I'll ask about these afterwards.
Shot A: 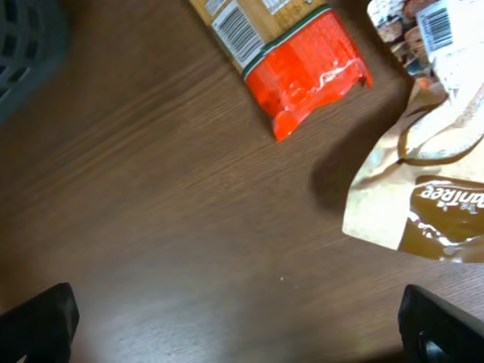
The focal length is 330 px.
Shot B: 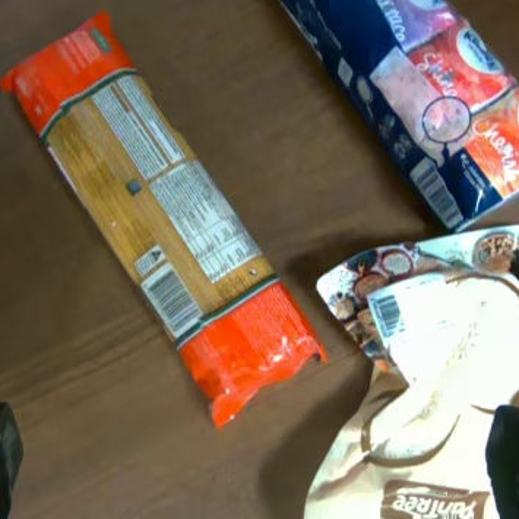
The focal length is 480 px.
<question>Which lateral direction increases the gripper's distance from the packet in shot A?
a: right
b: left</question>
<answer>b</answer>
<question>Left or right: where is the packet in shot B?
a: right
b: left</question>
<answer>b</answer>
